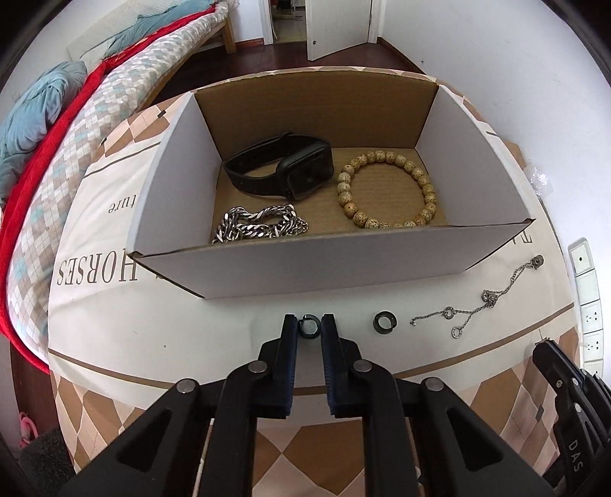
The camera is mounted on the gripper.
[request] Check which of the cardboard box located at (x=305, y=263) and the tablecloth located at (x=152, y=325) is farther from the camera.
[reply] The tablecloth.
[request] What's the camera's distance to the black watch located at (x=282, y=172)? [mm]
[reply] Approx. 132mm.
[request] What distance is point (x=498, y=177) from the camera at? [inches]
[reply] Approx. 4in.
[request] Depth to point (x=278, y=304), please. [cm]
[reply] Approx. 13cm.
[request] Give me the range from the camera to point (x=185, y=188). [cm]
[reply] Approx. 11cm.
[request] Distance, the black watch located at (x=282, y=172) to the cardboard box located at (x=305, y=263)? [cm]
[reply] Approx. 7cm.
